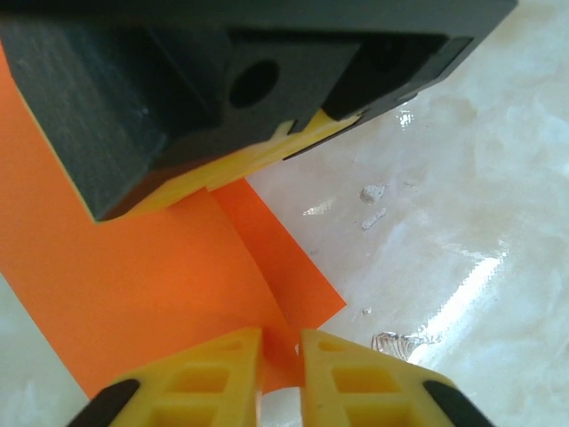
Guess how far the surface at (x=358, y=132) is from the lens.
Answer: 13.3cm
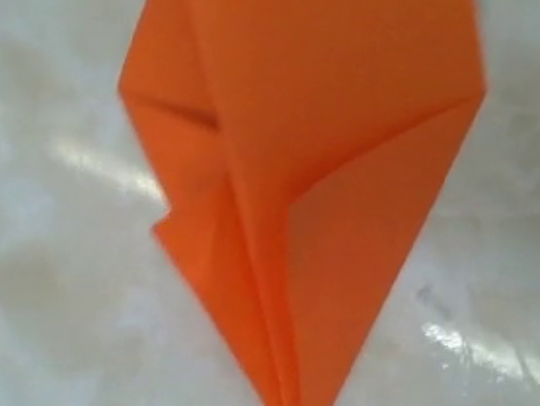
Guess how far the surface at (x=303, y=47) is from the lens.
Answer: 24.7cm
